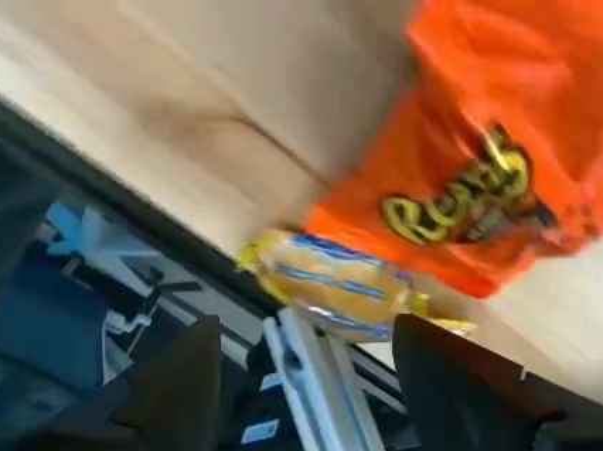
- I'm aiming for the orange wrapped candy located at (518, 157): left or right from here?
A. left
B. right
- B.
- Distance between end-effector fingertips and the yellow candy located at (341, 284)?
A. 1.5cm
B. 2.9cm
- B.
